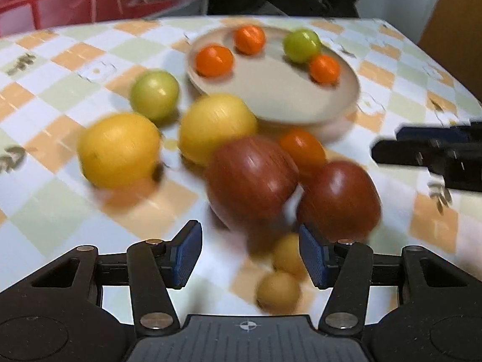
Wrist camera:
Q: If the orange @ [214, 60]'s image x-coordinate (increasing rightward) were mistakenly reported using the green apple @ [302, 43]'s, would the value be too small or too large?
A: too large
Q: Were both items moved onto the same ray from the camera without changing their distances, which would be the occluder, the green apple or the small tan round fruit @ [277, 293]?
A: the small tan round fruit
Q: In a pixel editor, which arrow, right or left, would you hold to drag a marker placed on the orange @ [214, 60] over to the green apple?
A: right
